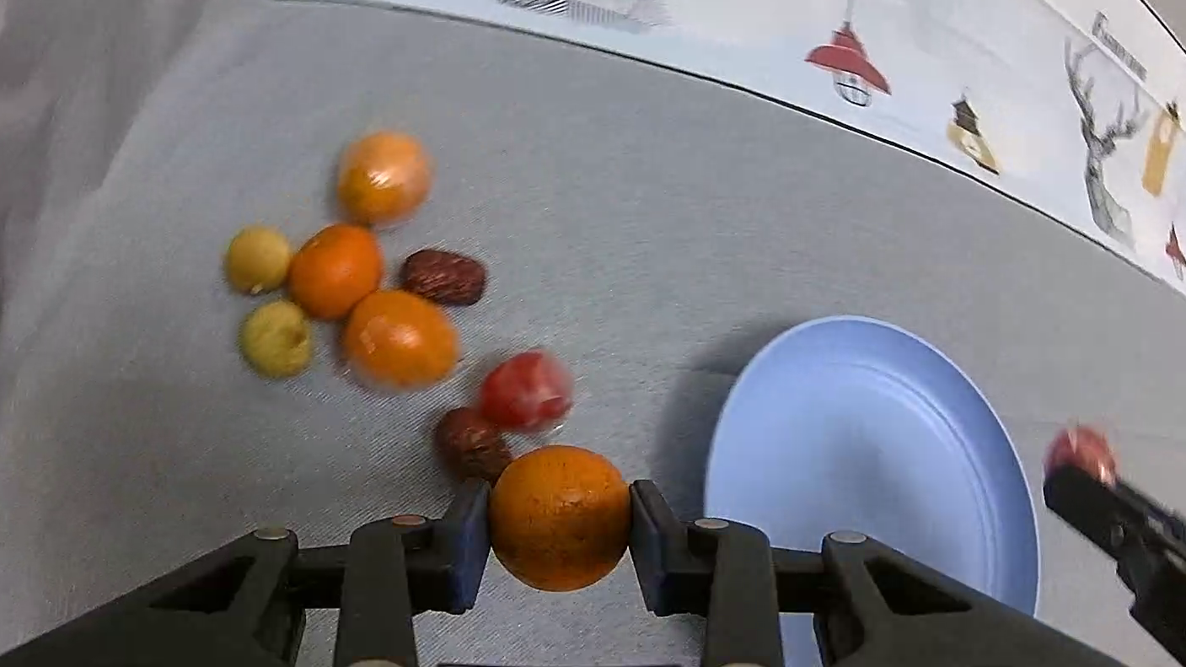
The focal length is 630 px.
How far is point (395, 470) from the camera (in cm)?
21.2
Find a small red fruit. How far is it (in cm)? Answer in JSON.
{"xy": [528, 393], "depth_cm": 21.4}
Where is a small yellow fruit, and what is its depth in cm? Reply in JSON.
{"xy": [275, 332], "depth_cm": 20.1}
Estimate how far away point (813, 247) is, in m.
0.324
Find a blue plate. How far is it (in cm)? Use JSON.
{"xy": [845, 424], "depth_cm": 26.6}
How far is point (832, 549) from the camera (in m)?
0.090
